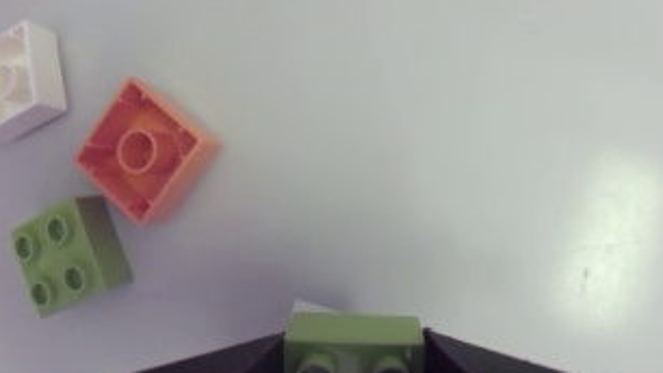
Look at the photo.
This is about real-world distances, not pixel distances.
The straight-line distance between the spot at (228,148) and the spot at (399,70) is 5.9 centimetres.
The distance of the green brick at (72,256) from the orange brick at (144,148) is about 4.2 centimetres.
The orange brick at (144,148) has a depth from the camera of 13.9 centimetres.
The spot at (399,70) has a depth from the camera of 14.9 centimetres.
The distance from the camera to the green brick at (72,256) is 13.9 centimetres.
